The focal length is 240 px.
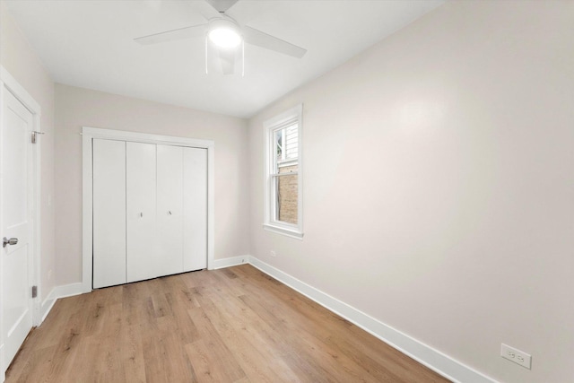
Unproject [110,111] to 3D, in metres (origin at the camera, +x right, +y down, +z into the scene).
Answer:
(-2.40, -1.09, 3.25)

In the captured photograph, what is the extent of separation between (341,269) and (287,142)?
200cm

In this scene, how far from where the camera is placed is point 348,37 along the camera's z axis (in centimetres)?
208

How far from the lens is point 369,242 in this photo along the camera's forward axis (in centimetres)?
224

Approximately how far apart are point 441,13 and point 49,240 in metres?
4.37

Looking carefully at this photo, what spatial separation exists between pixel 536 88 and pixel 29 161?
3900mm

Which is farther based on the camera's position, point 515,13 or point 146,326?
point 146,326

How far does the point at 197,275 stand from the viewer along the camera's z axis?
370cm

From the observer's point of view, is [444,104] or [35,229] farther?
[35,229]

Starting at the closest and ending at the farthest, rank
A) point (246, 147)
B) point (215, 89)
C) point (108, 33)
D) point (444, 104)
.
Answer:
1. point (444, 104)
2. point (108, 33)
3. point (215, 89)
4. point (246, 147)

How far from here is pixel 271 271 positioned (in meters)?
3.71

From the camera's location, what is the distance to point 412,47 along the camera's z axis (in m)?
1.91

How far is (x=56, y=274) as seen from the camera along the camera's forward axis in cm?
293

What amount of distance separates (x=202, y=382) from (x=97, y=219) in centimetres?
267

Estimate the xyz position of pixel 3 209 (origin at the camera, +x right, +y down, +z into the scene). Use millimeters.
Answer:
(-2057, 130, 1728)

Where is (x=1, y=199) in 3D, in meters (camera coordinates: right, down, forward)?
(-1.98, 0.06, 1.65)

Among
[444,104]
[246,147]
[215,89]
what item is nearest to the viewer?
[444,104]

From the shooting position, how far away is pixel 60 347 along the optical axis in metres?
2.00

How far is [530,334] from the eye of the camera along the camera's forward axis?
135 centimetres

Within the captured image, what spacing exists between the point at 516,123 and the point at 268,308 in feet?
8.68

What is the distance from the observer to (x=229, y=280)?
11.5 feet

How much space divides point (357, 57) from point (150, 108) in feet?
9.70

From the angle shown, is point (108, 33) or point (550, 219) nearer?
point (550, 219)
